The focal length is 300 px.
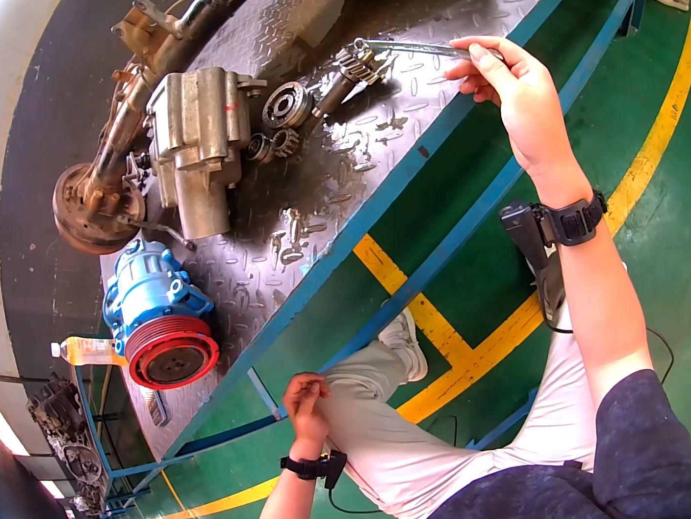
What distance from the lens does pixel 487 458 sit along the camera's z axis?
411mm

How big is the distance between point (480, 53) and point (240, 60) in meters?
0.482

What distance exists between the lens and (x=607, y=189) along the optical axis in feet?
2.216

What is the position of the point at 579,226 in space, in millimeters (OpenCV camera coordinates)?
(194, -26, 193)

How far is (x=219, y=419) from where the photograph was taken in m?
1.564

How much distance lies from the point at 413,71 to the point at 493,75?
0.109 metres

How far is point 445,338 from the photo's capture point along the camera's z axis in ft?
2.958

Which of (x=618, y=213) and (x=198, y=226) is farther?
(x=618, y=213)

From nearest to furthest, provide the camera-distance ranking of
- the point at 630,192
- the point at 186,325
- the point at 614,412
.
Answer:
1. the point at 614,412
2. the point at 186,325
3. the point at 630,192

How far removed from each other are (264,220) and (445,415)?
863 mm

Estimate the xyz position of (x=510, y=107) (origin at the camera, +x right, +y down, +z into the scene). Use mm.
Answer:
(127, -116, 185)

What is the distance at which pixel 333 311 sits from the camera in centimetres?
115.4

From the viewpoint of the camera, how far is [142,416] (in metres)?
0.544

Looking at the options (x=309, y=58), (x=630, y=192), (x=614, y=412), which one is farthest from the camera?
(x=630, y=192)

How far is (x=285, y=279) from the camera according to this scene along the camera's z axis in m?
0.321

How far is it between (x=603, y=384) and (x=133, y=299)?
56.9 centimetres

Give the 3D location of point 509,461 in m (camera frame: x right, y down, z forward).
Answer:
(0.284, 0.362, 0.384)

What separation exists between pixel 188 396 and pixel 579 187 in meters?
0.585

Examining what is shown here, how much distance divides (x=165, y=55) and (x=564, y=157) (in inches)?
21.43

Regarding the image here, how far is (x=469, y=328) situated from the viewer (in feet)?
2.834

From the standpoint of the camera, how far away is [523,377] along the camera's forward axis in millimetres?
723

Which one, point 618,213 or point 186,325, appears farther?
point 618,213

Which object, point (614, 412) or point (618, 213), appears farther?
point (618, 213)
